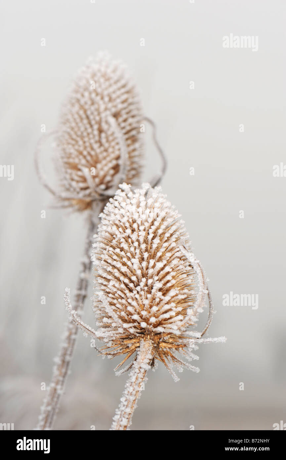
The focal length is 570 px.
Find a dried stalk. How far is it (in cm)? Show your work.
Location: (69, 332)
Opposite edges: (47, 428), (100, 204)
Size in the image = √((100 − 47)² + (428 − 204)²) = 230 px
Real size ≈ 12.5 cm
Distance = focal length × real size / size in the image = 570 × 12.5 / 230 = 31.0 cm
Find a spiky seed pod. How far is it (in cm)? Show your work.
Location: (145, 290)
Opposite edges: (127, 428), (142, 185)
Size in the image = √((142 − 127)² + (428 − 185)²) = 243 px
Real size ≈ 10.1 cm
Distance = focal length × real size / size in the image = 570 × 10.1 / 243 = 23.7 cm
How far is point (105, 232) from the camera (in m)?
0.240
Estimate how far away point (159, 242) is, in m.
0.236
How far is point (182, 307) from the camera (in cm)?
23.8
